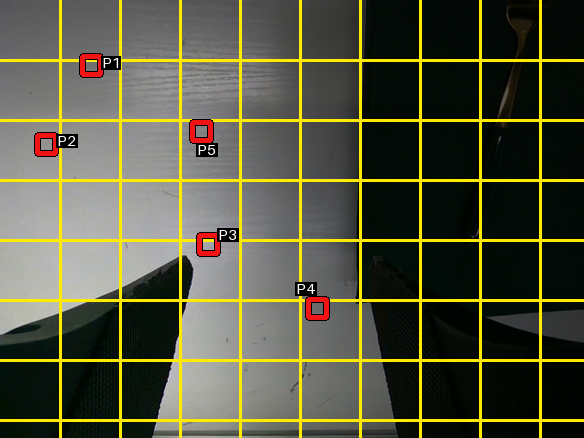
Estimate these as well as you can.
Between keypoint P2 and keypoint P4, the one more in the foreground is keypoint P2.
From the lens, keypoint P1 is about 0.220 m away.
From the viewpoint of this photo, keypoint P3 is 0.268 m away.
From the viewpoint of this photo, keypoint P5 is 0.235 m away.
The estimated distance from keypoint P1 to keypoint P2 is 0.064 m.
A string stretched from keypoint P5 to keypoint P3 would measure 0.083 m.
